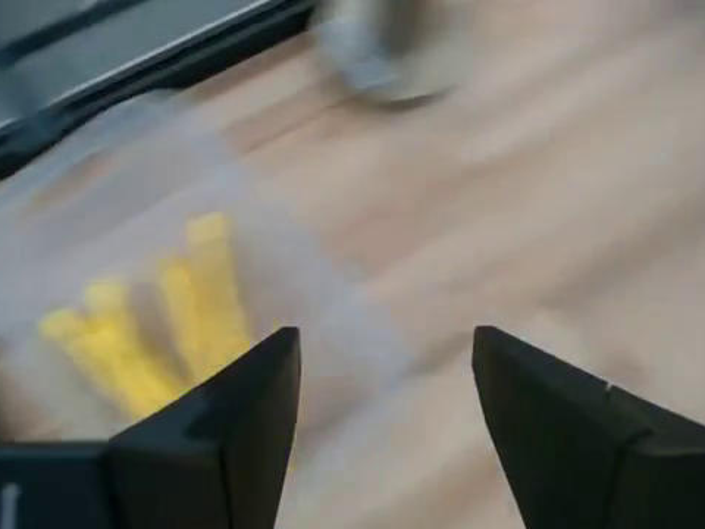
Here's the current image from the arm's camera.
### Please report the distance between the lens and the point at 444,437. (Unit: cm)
26.6 cm

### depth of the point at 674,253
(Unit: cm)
30.4 cm

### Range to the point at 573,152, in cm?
32.2 cm

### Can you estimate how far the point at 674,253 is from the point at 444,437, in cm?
19.0 cm

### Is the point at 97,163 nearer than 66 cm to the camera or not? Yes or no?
Yes

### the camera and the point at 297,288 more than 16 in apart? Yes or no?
No

